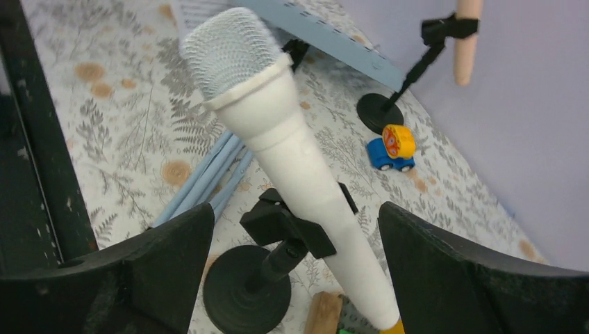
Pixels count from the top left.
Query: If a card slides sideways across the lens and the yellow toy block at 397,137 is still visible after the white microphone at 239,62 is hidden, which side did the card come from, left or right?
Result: left
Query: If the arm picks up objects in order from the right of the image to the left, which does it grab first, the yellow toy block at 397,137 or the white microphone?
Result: the yellow toy block
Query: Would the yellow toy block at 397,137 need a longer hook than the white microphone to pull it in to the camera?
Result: yes
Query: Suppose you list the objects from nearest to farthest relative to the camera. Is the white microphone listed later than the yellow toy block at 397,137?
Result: no
